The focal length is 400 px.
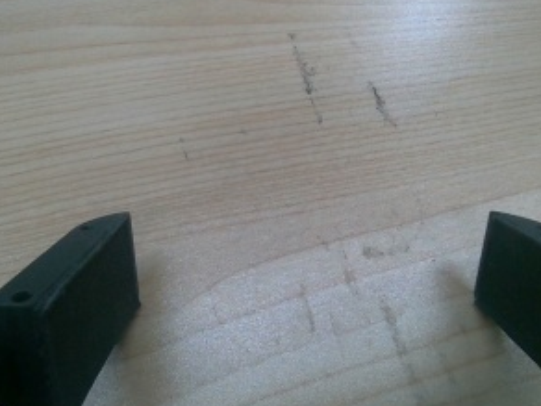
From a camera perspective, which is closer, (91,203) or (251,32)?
(91,203)

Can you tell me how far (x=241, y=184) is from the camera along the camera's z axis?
0.115 metres

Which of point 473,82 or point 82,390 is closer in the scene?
point 82,390

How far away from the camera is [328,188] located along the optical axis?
0.377 feet

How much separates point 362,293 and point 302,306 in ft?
0.050

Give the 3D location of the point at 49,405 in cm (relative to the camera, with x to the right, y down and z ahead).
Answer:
(-3.4, 3.1, 6.0)

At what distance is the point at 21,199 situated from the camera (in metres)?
0.113

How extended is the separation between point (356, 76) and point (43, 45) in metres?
0.112

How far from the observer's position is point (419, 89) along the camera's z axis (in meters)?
0.133

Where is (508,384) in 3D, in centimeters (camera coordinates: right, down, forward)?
(5.4, 4.1, 9.0)

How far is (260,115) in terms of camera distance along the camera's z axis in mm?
127

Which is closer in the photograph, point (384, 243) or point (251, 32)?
point (384, 243)

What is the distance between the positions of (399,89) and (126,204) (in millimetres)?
93

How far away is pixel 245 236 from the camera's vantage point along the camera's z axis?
10.8cm

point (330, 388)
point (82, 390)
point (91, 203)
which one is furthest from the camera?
point (91, 203)

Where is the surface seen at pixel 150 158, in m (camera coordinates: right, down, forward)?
(-0.036, -0.013, 0.120)

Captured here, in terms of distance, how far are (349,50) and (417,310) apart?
91mm

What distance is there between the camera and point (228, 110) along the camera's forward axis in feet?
0.422

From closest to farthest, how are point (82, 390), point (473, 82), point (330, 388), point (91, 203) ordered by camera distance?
point (82, 390) < point (330, 388) < point (91, 203) < point (473, 82)

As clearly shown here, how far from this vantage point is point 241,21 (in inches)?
5.86

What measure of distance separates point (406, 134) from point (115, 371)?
0.339 ft

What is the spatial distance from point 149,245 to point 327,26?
101mm

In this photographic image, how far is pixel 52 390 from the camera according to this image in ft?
0.196
